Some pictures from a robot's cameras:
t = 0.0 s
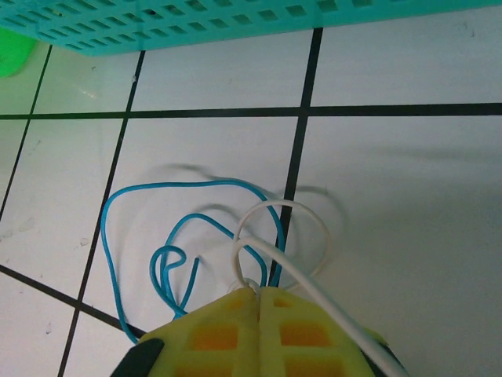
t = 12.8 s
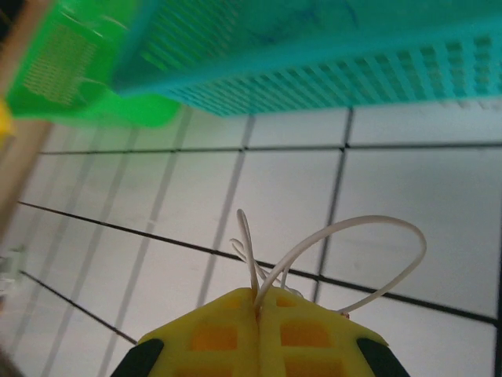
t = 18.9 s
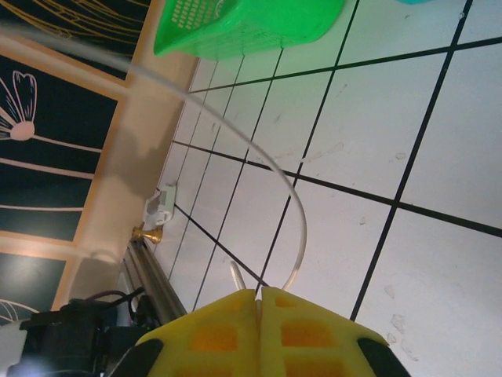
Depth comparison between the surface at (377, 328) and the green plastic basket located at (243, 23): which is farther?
Out of the surface at (377, 328) and the green plastic basket located at (243, 23), the one further from the camera is the green plastic basket located at (243, 23).

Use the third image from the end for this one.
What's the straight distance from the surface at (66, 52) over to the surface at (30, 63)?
The distance from the surface at (66, 52) to the surface at (30, 63) is 44 millimeters.

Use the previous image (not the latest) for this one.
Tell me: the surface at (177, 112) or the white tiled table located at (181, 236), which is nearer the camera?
Comparing the surface at (177, 112) with the white tiled table located at (181, 236), the nearer to the camera is the white tiled table located at (181, 236).

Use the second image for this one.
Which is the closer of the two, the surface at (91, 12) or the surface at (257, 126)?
Out of the surface at (91, 12) and the surface at (257, 126), closest to the camera is the surface at (257, 126).

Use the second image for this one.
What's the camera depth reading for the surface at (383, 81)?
The distance from the camera to the surface at (383, 81) comes out to 184 millimeters.

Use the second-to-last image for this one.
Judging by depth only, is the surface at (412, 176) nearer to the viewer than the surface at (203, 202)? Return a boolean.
true

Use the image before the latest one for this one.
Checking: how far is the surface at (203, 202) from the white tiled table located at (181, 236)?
Taking depth into account, the surface at (203, 202) and the white tiled table located at (181, 236) are 40 millimeters apart.

